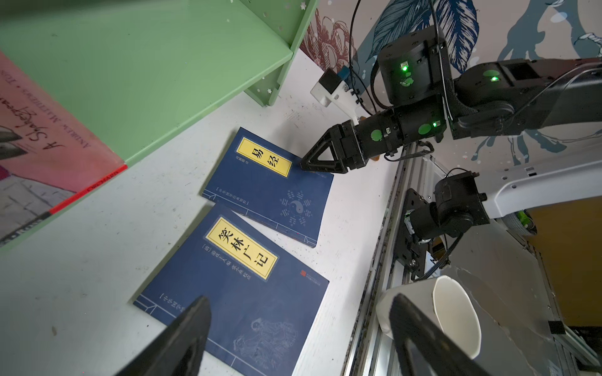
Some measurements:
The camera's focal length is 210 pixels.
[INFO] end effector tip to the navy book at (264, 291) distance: 193 millimeters.
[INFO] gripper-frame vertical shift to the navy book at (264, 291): 145 millimeters down.
